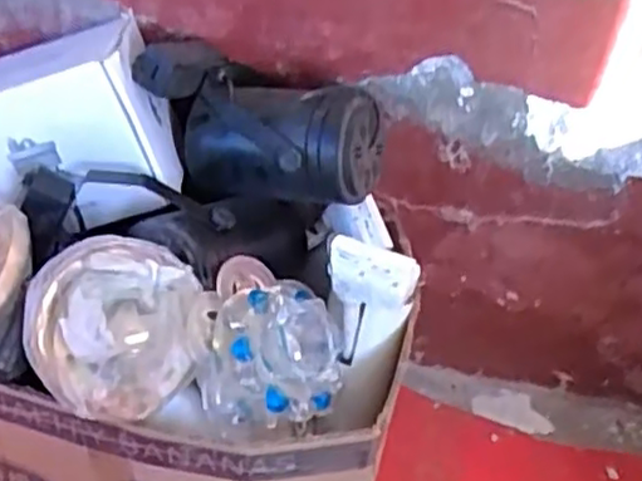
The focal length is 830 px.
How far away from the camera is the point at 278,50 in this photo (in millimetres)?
774

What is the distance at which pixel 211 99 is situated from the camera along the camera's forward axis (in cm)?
76.1

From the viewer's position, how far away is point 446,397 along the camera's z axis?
102.9 centimetres

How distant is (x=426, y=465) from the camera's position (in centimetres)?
93.9

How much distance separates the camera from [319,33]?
0.761m

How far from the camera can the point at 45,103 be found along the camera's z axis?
0.700 metres

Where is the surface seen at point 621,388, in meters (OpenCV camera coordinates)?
(0.368, 0.182, 1.011)

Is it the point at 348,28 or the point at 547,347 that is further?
the point at 547,347

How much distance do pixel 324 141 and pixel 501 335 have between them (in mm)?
413

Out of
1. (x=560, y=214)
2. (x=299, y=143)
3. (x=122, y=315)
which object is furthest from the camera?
(x=560, y=214)

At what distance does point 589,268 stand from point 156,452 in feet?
1.666

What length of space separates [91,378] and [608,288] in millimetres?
574

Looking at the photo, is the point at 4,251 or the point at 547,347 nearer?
the point at 4,251

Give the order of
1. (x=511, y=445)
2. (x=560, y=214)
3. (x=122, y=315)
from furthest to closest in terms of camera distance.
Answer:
(x=511, y=445)
(x=560, y=214)
(x=122, y=315)

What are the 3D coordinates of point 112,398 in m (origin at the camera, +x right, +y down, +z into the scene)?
(-0.157, 0.119, 0.615)

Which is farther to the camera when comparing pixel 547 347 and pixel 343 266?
pixel 547 347

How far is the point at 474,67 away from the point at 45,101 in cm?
37.6

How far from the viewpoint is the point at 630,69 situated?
738mm

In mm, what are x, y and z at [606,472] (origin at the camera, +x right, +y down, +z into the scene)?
(339, 277, 976)

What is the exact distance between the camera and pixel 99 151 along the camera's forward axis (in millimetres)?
732

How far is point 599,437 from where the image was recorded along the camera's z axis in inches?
39.42

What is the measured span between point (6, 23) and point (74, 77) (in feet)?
0.722

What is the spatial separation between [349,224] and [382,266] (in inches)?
4.74
